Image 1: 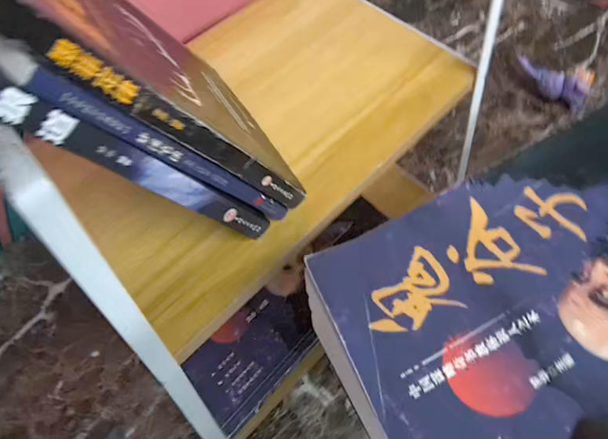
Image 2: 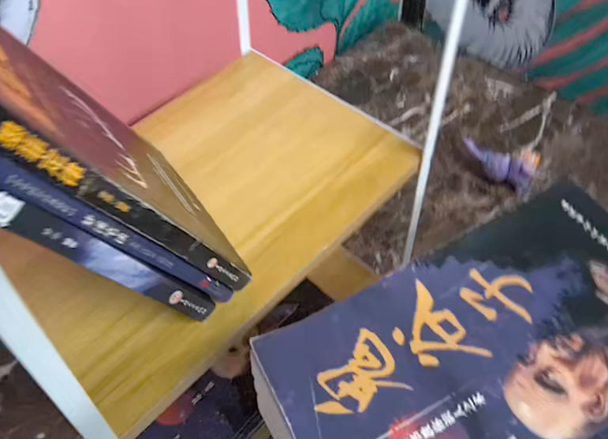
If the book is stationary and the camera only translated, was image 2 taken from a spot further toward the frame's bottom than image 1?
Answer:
no
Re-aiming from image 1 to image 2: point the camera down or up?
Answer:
up
